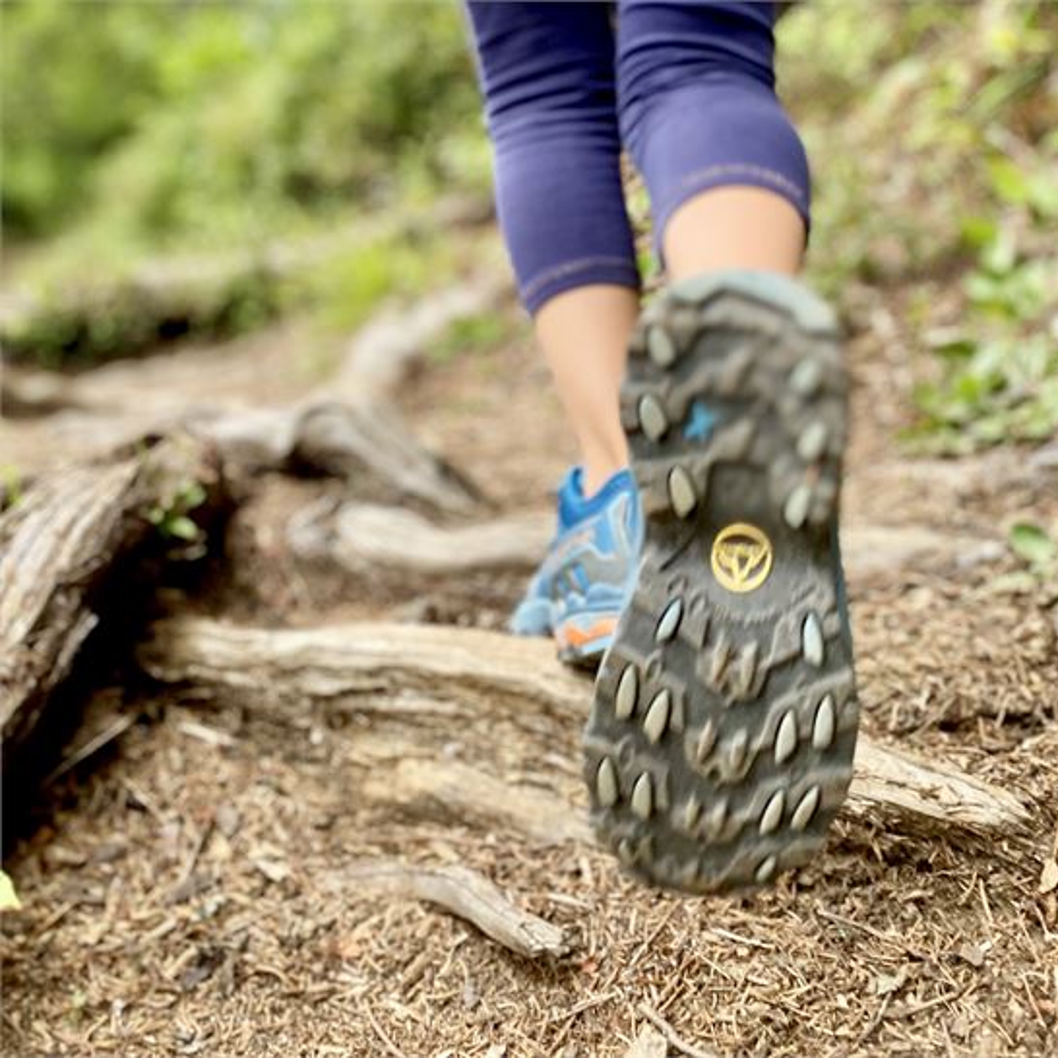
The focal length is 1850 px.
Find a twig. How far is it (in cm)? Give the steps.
Position in the image: (460, 902)
Edges: (340, 871), (566, 942)
Size in pixels = √((566 − 340)² + (942 − 871)²) = 237 px
Physical size ≈ 12.2 cm
Distance from the camera = focal length × physical size ÷ size in pixels = 1850 × 12.2 ÷ 237 = 95.2 cm
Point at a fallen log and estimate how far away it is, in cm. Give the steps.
Position in the image: (512, 696)
Edges: (155, 626), (1024, 812)
Size in pixels = √((1024 − 155)² + (812 − 626)²) = 889 px
Physical size ≈ 52.1 cm
Distance from the camera = focal length × physical size ÷ size in pixels = 1850 × 52.1 ÷ 889 = 108.4 cm
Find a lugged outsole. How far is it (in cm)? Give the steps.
Position in the image: (746, 640)
Edges: (712, 890), (746, 274)
Size in pixels = √((746 − 712)² + (890 − 274)²) = 617 px
Physical size ≈ 26.5 cm
Distance from the camera = focal length × physical size ÷ size in pixels = 1850 × 26.5 ÷ 617 = 79.5 cm
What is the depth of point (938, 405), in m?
1.399
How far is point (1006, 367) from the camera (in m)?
1.363
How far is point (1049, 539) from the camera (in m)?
1.110
